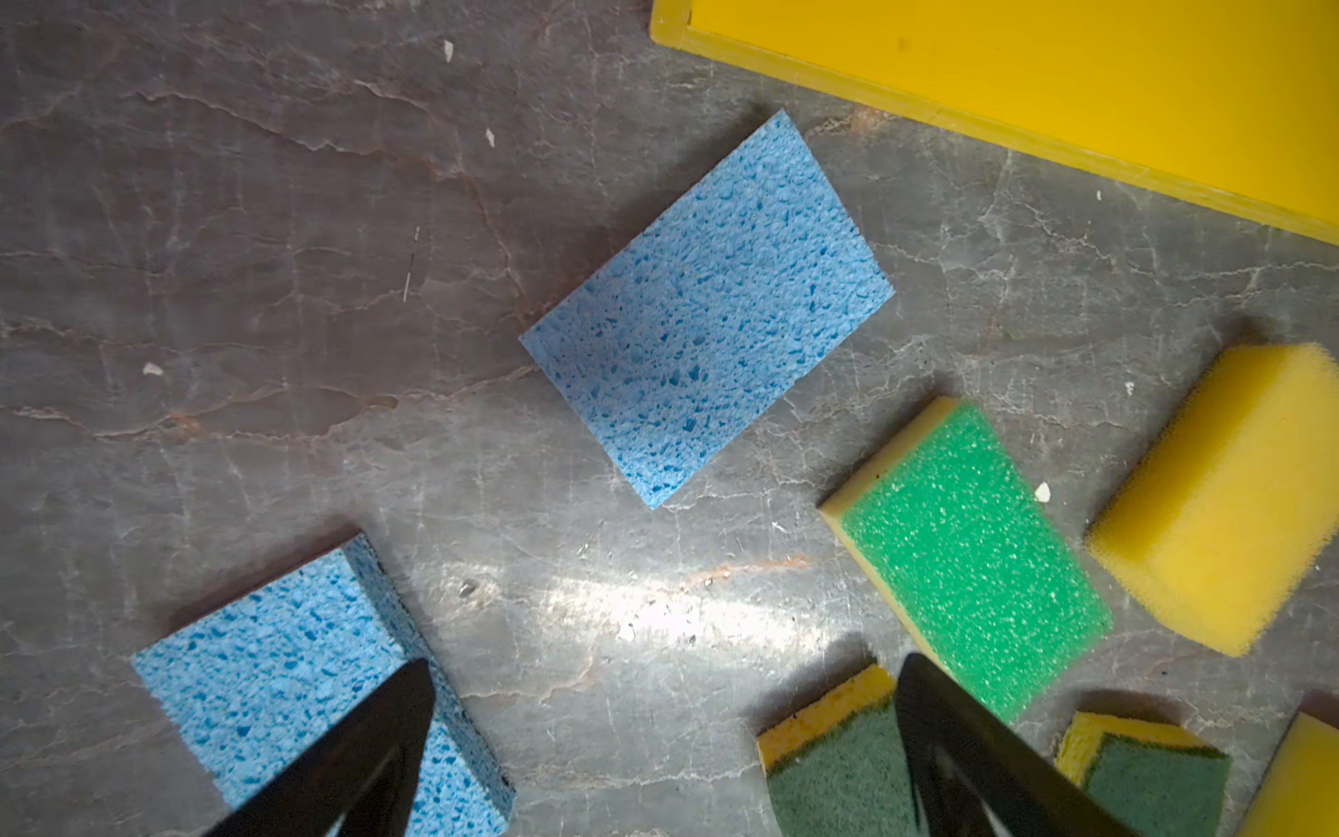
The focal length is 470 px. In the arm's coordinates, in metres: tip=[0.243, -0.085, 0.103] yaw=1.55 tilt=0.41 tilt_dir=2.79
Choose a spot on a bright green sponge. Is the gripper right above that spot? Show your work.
Bright green sponge: at (936, 518)
Spot straight below the gripper: (632, 530)
Offset right in the picture ~ 0.116 m
Offset up in the picture ~ 0.005 m
Picture right, in the arm's axes = (cos(yaw), sin(yaw)) = (cos(1.55), sin(1.55)) = (0.021, 1.000)
Picture up, in the arm's axes = (-sin(yaw), cos(yaw)) = (-1.000, 0.021)
Move = offset right * picture right + offset up * picture up = 0.116 * (0.021, 1.000) + 0.005 * (-1.000, 0.021) = (-0.003, 0.116) m
Target = tip + move = (0.243, -0.085) + (-0.003, 0.116) = (0.240, 0.031) m
Distance to move = sqrt((-0.003)**2 + 0.116**2) = 0.116 m
Lined up (within 0.02 m)? 0.116 >= 0.02, so no
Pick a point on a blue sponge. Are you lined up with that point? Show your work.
Blue sponge: at (746, 283)
Spot straight below the gripper: (632, 530)
Offset right in the picture ~ 0.041 m
Offset up in the picture ~ 0.088 m
Picture right, in the arm's axes = (cos(yaw), sin(yaw)) = (cos(1.55), sin(1.55)) = (0.021, 1.000)
Picture up, in the arm's axes = (-sin(yaw), cos(yaw)) = (-1.000, 0.021)
Move = offset right * picture right + offset up * picture up = 0.041 * (0.021, 1.000) + 0.088 * (-1.000, 0.021) = (-0.087, 0.043) m
Target = tip + move = (0.243, -0.085) + (-0.087, 0.043) = (0.156, -0.042) m
Distance to move = sqrt((-0.087)**2 + 0.043**2) = 0.097 m
Lined up (within 0.02 m)? 0.097 >= 0.02, so no
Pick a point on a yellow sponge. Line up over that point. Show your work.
Yellow sponge: at (1215, 527)
Spot straight below the gripper: (632, 530)
Offset right in the picture ~ 0.236 m
Offset up in the picture ~ -0.002 m
Picture right, in the arm's axes = (cos(yaw), sin(yaw)) = (cos(1.55), sin(1.55)) = (0.021, 1.000)
Picture up, in the arm's axes = (-sin(yaw), cos(yaw)) = (-1.000, 0.021)
Move = offset right * picture right + offset up * picture up = 0.236 * (0.021, 1.000) + (-0.002) * (-1.000, 0.021) = (0.007, 0.236) m
Target = tip + move = (0.243, -0.085) + (0.007, 0.236) = (0.250, 0.151) m
Distance to move = sqrt(0.007**2 + 0.236**2) = 0.236 m
Already lined up (within 0.02 m)? 0.236 >= 0.02, so no
